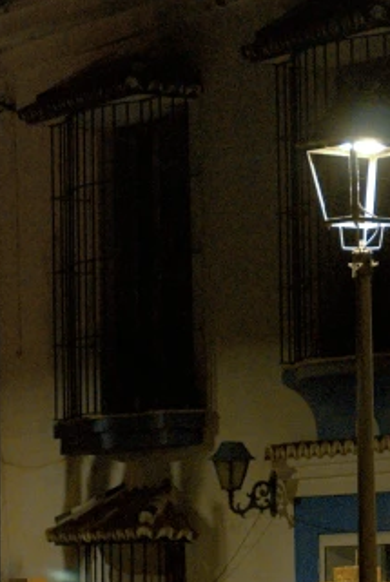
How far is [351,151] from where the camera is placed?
9.77 metres

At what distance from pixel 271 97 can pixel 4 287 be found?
3.89 metres

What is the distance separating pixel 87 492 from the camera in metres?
18.8

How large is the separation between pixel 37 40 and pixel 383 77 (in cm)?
448

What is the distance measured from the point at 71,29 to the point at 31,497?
4257mm

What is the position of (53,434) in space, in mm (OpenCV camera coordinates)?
(-1266, 1282, 19000)

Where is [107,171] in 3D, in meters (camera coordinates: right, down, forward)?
(-0.77, -1.06, 18.86)

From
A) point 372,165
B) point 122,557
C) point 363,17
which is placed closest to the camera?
point 372,165

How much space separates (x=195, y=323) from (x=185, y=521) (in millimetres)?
1659

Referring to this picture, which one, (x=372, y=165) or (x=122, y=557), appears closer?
(x=372, y=165)

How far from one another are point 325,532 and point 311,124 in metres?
3.20

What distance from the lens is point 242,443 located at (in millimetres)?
17219

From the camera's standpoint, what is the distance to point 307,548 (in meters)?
16.7

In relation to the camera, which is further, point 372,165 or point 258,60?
point 258,60

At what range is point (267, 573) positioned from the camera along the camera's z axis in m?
17.0

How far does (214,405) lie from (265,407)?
0.65m

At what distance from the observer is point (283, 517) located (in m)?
16.9

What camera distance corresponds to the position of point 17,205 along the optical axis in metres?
19.7

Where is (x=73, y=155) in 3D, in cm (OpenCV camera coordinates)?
(-108, -121, 1890)

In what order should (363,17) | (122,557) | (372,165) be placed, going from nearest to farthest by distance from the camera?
(372,165)
(363,17)
(122,557)

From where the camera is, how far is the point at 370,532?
9.34 metres

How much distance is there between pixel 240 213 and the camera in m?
17.4
